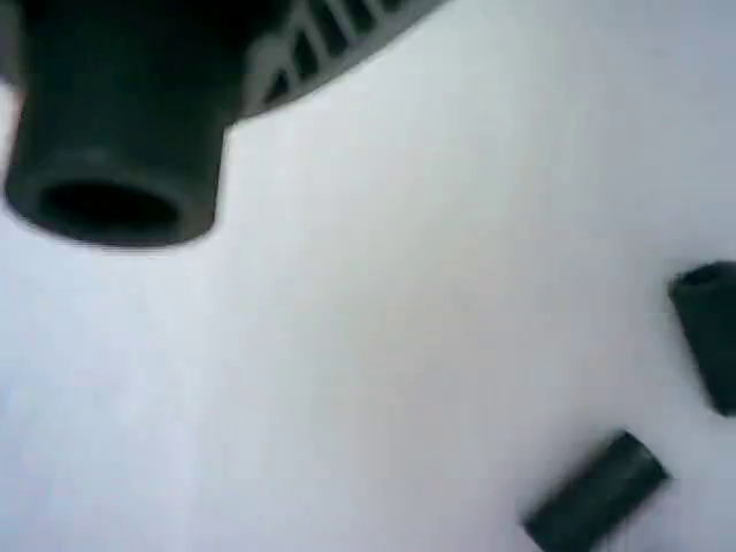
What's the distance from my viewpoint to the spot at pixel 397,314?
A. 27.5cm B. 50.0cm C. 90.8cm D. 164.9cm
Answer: A
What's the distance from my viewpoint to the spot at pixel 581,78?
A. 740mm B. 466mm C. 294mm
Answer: C
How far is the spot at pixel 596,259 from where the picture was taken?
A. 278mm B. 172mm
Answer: A
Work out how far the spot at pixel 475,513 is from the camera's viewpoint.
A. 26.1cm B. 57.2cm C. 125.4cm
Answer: A
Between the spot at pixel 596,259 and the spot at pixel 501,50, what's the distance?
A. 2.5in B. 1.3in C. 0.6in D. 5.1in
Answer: D
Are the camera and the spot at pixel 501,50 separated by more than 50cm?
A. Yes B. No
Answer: B
